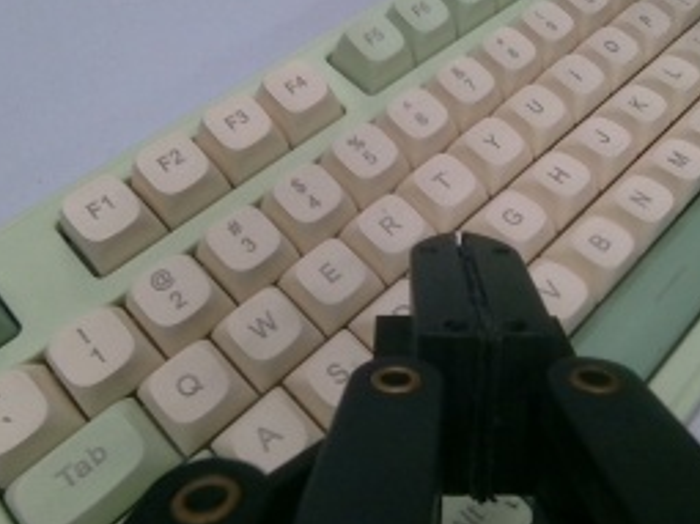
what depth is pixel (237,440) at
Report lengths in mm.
I'd estimate 118 millimetres.

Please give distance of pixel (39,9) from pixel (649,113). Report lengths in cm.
Just about 22.6 centimetres.

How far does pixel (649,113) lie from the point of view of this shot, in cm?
Close to 16.0 centimetres.

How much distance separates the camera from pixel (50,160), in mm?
Estimated at 197 millimetres.

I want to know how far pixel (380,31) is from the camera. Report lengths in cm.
Depth: 16.8 centimetres.

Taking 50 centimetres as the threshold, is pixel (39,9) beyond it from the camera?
no

